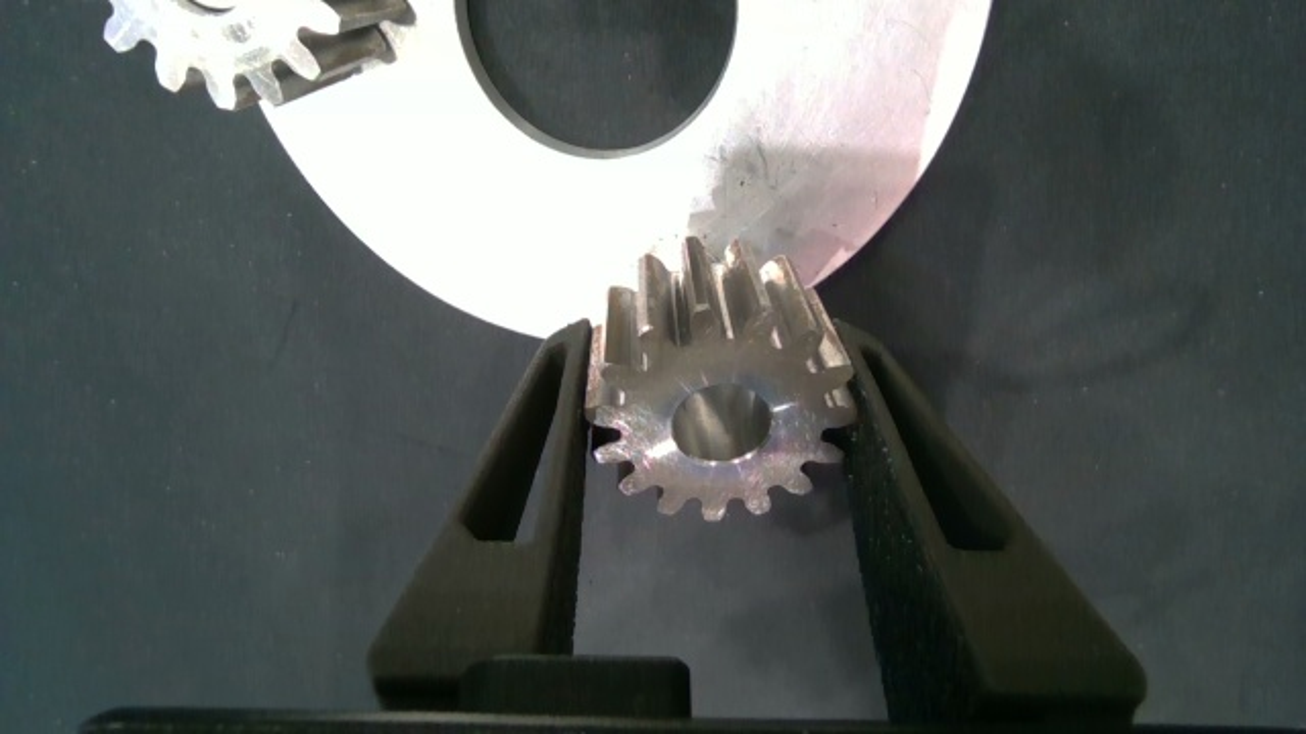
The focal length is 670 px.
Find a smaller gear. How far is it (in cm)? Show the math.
Position in the image: (719, 408)
Opposite edges: (708, 519), (737, 245)
Size in the image = sqrt((737 - 708)^2 + (519 - 245)^2) = 276 px
Real size ≈ 4.8 cm
Distance = focal length * real size / size in the image = 670 * 4.8 / 276 = 11.7 cm
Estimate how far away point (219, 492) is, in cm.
19.7
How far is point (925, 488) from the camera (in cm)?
9.2
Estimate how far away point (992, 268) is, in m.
0.147
